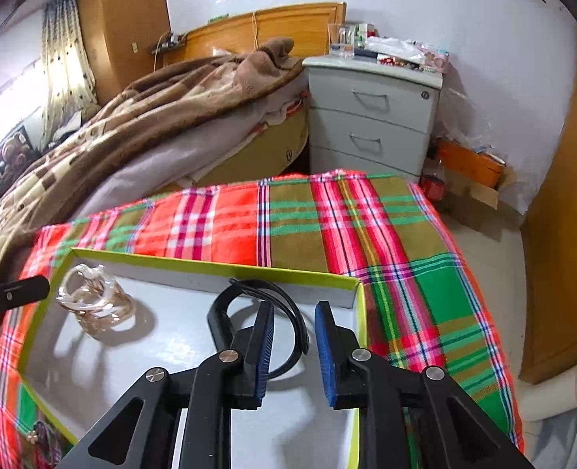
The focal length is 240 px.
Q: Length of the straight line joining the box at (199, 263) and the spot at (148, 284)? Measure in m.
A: 0.067 meters.
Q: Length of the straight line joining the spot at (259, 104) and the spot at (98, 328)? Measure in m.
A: 0.620 meters.
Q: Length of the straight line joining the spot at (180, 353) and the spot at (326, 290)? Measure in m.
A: 0.107 meters.
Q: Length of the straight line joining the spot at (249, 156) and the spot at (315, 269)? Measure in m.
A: 0.538 meters.
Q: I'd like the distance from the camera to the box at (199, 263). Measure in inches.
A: 6.1 inches.
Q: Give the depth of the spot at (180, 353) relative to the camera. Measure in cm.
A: 13.9 centimeters.
